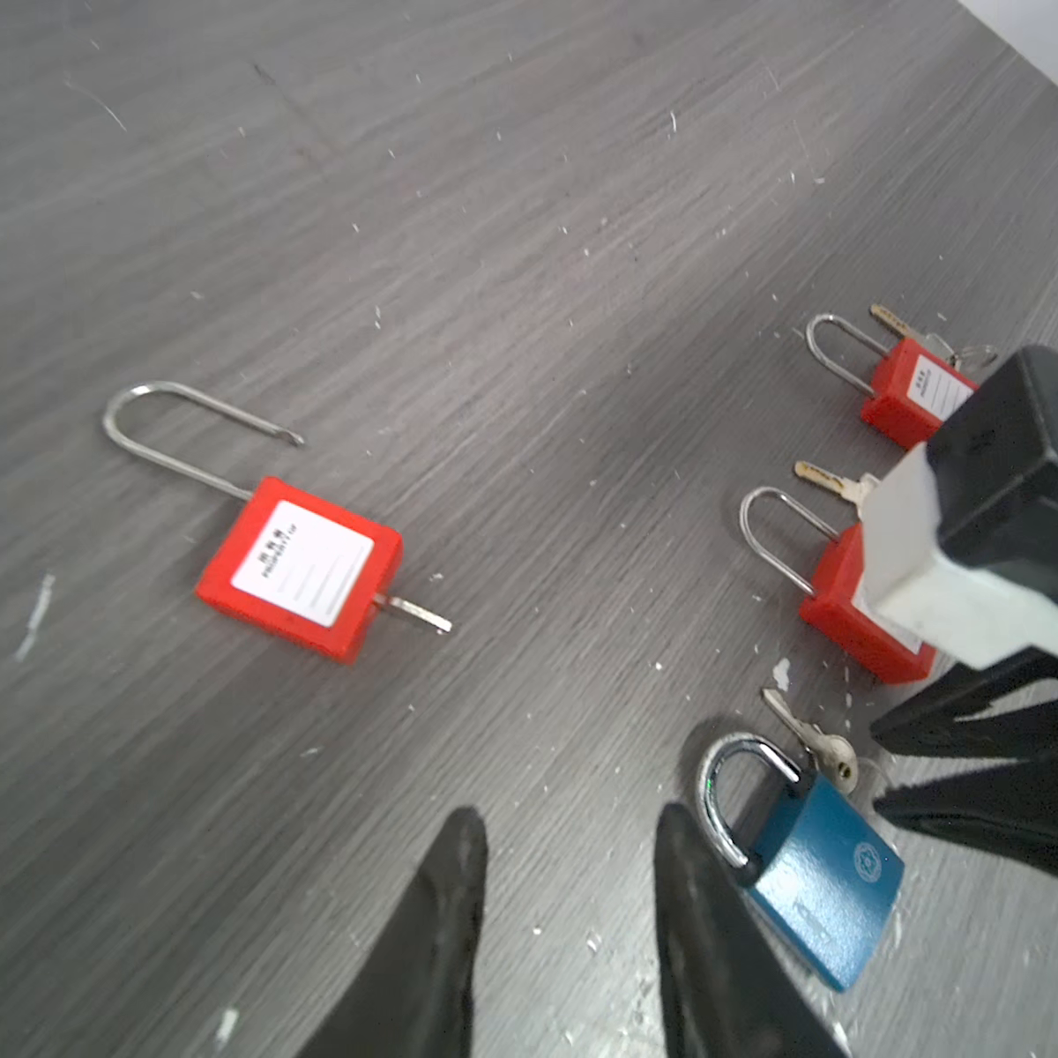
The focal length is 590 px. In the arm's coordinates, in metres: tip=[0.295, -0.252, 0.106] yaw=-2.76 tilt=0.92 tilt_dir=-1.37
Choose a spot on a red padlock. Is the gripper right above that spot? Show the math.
Red padlock: pixel (301, 567)
Where the gripper would land: (486, 823)
Gap right in the image ≈ -0.060 m
Gap up in the image ≈ 0.065 m
Image right, in the arm's axes = (cos(yaw), sin(yaw)) = (cos(-2.76), sin(-2.76)) = (-0.928, -0.372)
Image up, in the arm's axes = (-sin(yaw), cos(yaw)) = (0.372, -0.928)
Move = gap right × image right + gap up × image up = -0.060 × (-0.928, -0.372) + 0.065 × (0.372, -0.928) = (0.080, -0.038) m
Target = tip + move = (0.295, -0.252) + (0.080, -0.038) = (0.375, -0.290) m
Distance to move = √(0.080² + (-0.038)²) = 0.089 m
Lined up (within 0.02 m)? 0.089 ≥ 0.02, so no
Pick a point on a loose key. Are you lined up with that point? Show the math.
Loose key: pixel (828, 481)
Where the gripper would land: (486, 823)
Gap right in the image ≈ 0.142 m
Gap up in the image ≈ 0.123 m
Image right, in the arm's axes = (cos(yaw), sin(yaw)) = (cos(-2.76), sin(-2.76)) = (-0.928, -0.372)
Image up, in the arm's axes = (-sin(yaw), cos(yaw)) = (0.372, -0.928)
Move = gap right × image right + gap up × image up = 0.142 × (-0.928, -0.372) + 0.123 × (0.372, -0.928) = (-0.086, -0.167) m
Target = tip + move = (0.295, -0.252) + (-0.086, -0.167) = (0.209, -0.419) m
Distance to move = √((-0.086)² + (-0.167)²) = 0.188 m
Lined up (within 0.02 m)? 0.188 ≥ 0.02, so no
